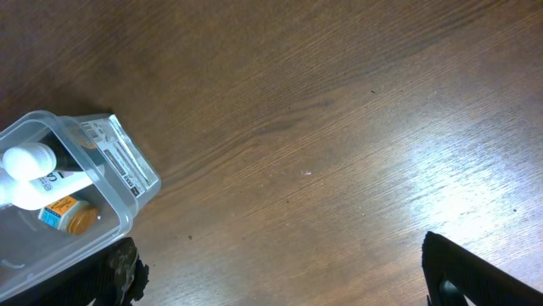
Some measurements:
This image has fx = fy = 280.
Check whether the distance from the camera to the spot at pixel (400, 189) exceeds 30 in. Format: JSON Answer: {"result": false}
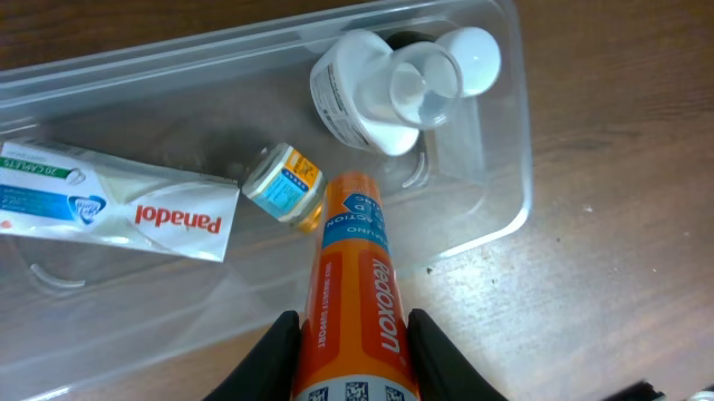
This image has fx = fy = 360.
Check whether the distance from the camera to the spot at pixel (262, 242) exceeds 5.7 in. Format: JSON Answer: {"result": true}
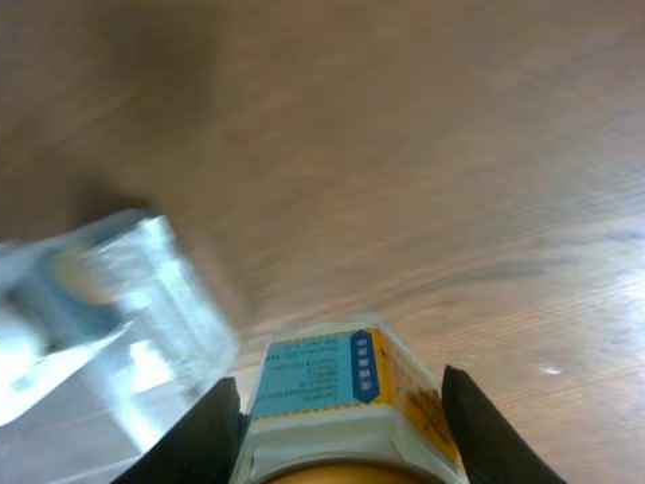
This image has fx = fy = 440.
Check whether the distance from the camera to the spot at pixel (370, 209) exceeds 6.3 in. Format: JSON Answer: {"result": true}
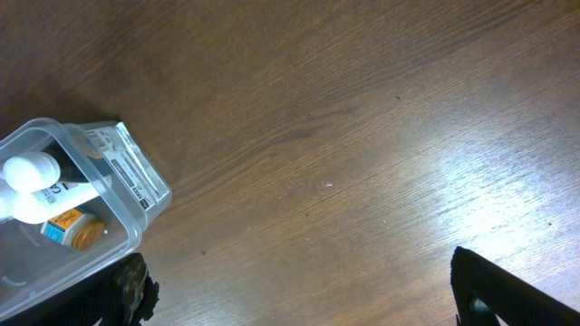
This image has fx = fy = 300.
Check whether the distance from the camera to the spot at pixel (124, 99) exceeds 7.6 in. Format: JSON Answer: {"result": true}
